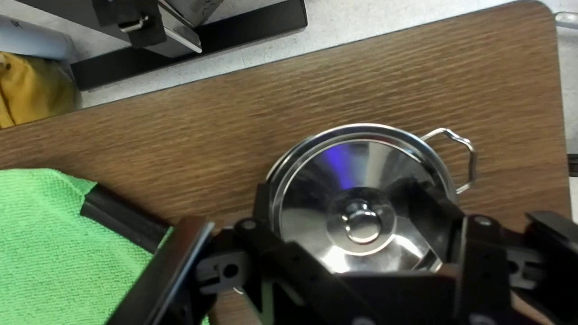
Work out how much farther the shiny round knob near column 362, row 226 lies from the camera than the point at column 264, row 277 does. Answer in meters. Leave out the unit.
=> 0.066
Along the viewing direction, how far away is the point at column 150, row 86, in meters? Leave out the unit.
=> 0.893
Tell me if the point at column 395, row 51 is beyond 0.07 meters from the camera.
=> yes
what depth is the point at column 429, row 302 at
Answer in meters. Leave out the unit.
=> 0.086
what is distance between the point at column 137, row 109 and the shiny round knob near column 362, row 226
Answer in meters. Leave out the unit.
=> 0.147
